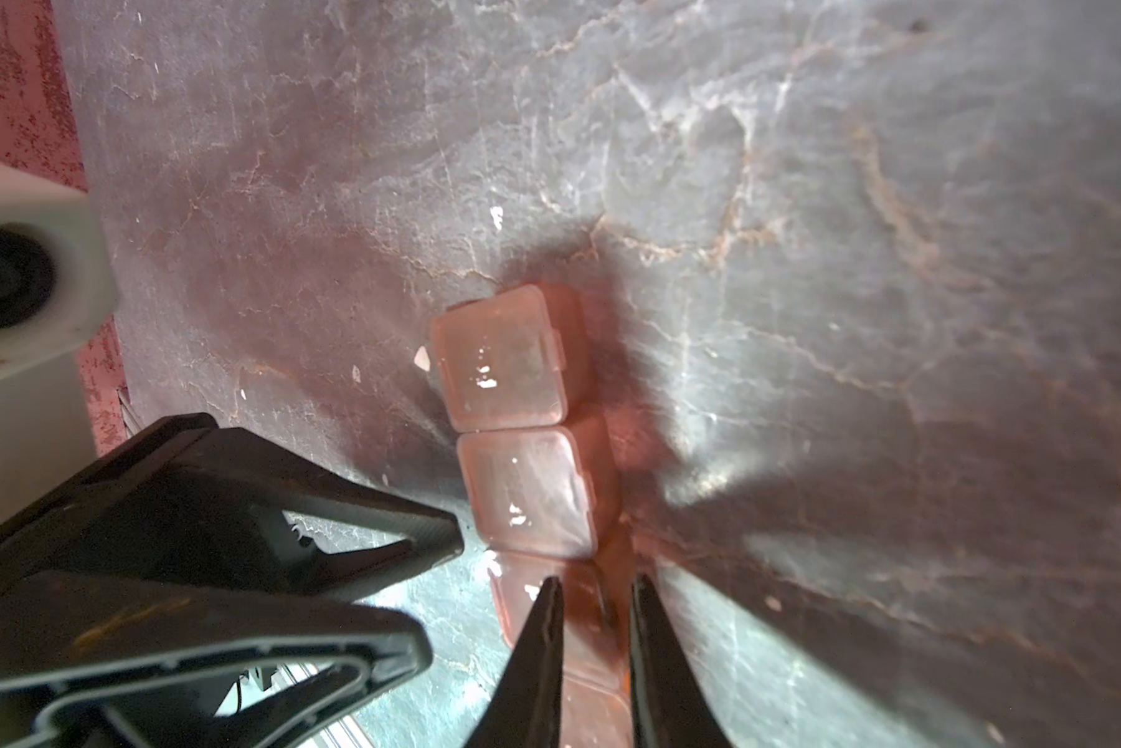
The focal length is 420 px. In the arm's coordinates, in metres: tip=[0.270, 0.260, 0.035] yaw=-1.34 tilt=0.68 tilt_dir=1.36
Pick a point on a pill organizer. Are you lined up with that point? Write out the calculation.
Pill organizer: at (517, 493)
Going straight down, the gripper lands at: (586, 603)
Error right in the picture ≈ -0.019 m
Error up in the picture ≈ 0.021 m
Picture right, in the arm's axes = (cos(yaw), sin(yaw)) = (cos(-1.34), sin(-1.34)) = (0.229, -0.973)
Picture up, in the arm's axes = (-sin(yaw), cos(yaw)) = (0.973, 0.229)
Move = error right × picture right + error up × picture up = -0.019 × (0.229, -0.973) + 0.021 × (0.973, 0.229) = (0.016, 0.023) m
New position = tip + move = (0.270, 0.260) + (0.016, 0.023) = (0.286, 0.283) m
Length of the move = √(0.016² + 0.023²) = 0.028 m
Lined up (within 0.02 m)? 0.028 ≥ 0.02, so no
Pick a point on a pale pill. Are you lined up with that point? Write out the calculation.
Pale pill: at (422, 359)
Going straight down, the gripper lands at: (586, 603)
Error right in the picture ≈ -0.086 m
Error up in the picture ≈ 0.040 m
Picture right, in the arm's axes = (cos(yaw), sin(yaw)) = (cos(-1.34), sin(-1.34)) = (0.229, -0.973)
Picture up, in the arm's axes = (-sin(yaw), cos(yaw)) = (0.973, 0.229)
Move = error right × picture right + error up × picture up = -0.086 × (0.229, -0.973) + 0.040 × (0.973, 0.229) = (0.019, 0.093) m
New position = tip + move = (0.270, 0.260) + (0.019, 0.093) = (0.289, 0.353) m
Length of the move = √(0.019² + 0.093²) = 0.095 m
Lined up (within 0.02 m)? 0.095 ≥ 0.02, so no
